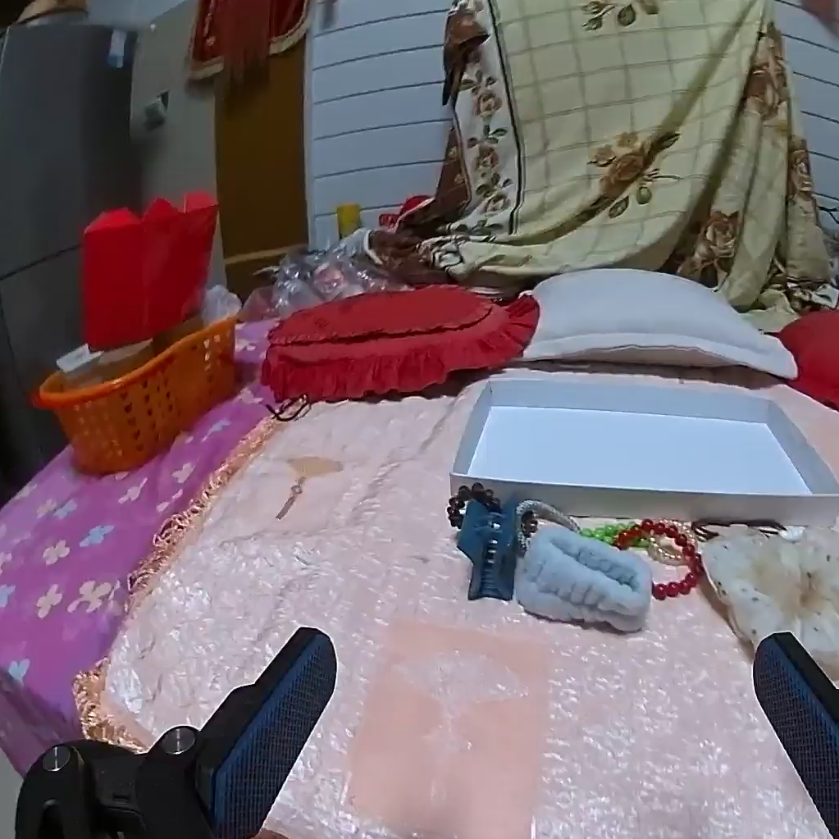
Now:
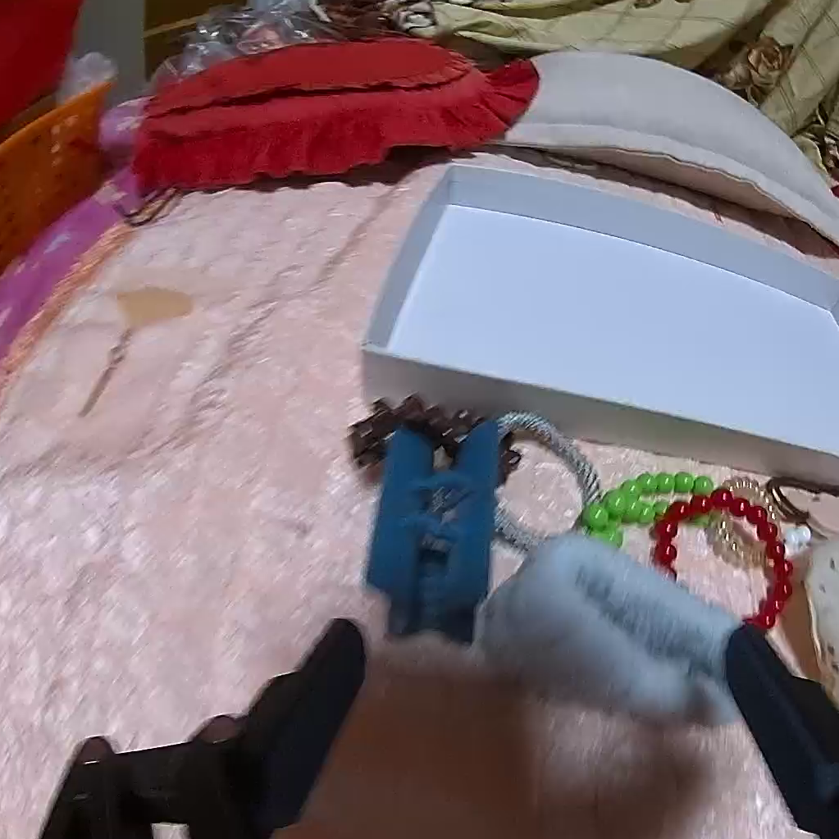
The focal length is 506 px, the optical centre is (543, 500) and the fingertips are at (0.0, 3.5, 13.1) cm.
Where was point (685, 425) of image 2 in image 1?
[634, 493]
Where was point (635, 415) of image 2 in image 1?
[604, 492]
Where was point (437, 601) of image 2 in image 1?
[492, 582]
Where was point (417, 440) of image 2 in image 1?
[479, 505]
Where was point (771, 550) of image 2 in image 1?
[686, 550]
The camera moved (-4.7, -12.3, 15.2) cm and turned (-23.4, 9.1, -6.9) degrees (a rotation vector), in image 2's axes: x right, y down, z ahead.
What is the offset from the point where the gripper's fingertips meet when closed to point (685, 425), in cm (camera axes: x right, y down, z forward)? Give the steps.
Same point in image 1: (634, 493)
Lens distortion: small
Without the rotation = (634, 493) rotated by (23.4, -9.1, 6.9) degrees = (570, 282)
Parallax in y = 282 - 425 = -143 px
Pixels from centre = 282 - 500 = -218 px
Depth = (focal length × move down - pixels from centre × move ahead) / parallax = (506 × (-12.3) - (-218) × 15.2) / (-143) = (-6223.8 - (-3313.6)) / (-143) = -2910.2 / (-143) = 20.4 cm
Right of the camera ≈ 5.9 cm
Down from the camera ≈ -3.1 cm
From the fingertips = (right, down, depth) - fingertips = (5.9, -3.1, 20.4) - (0.0, 3.5, 13.1) = (5.9, -6.6, 7.3) cm
Between the fingers? no
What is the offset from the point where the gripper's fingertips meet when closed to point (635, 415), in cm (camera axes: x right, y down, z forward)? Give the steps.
Same point in image 1: (604, 492)
Lens distortion: small
Without the rotation = (604, 492) rotated by (23.4, -9.1, 6.9) degrees = (538, 276)
Parallax in y = 276 - 415 = -139 px
Pixels from centre = 276 - 500 = -224 px
Depth = (focal length × move down - pixels from centre × move ahead) / parallax = (506 × (-12.3) - (-224) × 15.2) / (-139) = (-6223.8 - (-3404.8)) / (-139) = -2819 / (-139) = 20.3 cm
Right of the camera = (x - centre x) × depth / focal length = (635 - 543) × 20.3 / 506 = 3.7 cm
Down from the camera = (y - centre y) × depth / focal length = (415 - 500) × 20.3 / 506 = -3.4 cm
From the fingertips = (right, down, depth) - fingertips = (3.7, -3.4, 20.3) - (0.0, 3.5, 13.1) = (3.7, -6.9, 7.2) cm
Between the fingers? no
